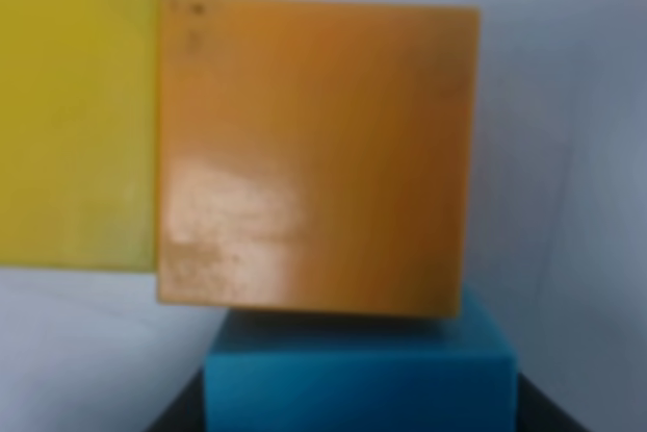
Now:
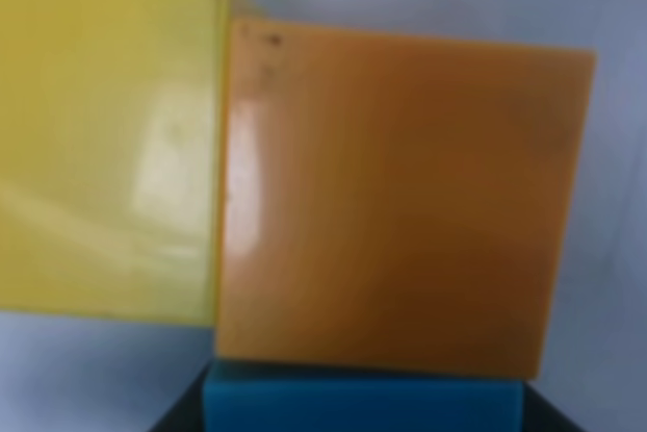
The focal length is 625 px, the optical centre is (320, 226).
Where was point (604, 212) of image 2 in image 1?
[495, 222]
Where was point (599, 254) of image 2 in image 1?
[494, 258]
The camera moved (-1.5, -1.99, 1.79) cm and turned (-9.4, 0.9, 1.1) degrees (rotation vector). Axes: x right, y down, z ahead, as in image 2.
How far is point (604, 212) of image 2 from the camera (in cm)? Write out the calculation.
Match in image 1: (495, 222)
Lens distortion: small
Corrected for the turn = (495, 222) rotated by (9.4, -0.9, -1.1) degrees = (486, 115)
Shift in x = 486 - 604 = -118 px
Pixels from centre = 486 - 320 = 166 px
Depth = (focal length * move right - pixels from centre * move ahead) / shift = (625 * (-1.5) - 166 * 1.79) / (-118) = (-937.5 - 297.14) / (-118) = -1234.64 / (-118) = 10.5 cm
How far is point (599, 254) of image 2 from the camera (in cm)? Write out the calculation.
Match in image 1: (494, 258)
Lens distortion: small
Corrected for the turn = (494, 258) rotated by (9.4, -0.9, -1.1) degrees = (484, 152)
Shift in x = 484 - 599 = -115 px
Pixels from centre = 484 - 320 = 164 px
Depth = (focal length * move right - pixels from centre * move ahead) / shift = (625 * (-1.5) - 164 * 1.79) / (-115) = (-937.5 - 293.56) / (-115) = -1231.06 / (-115) = 10.7 cm
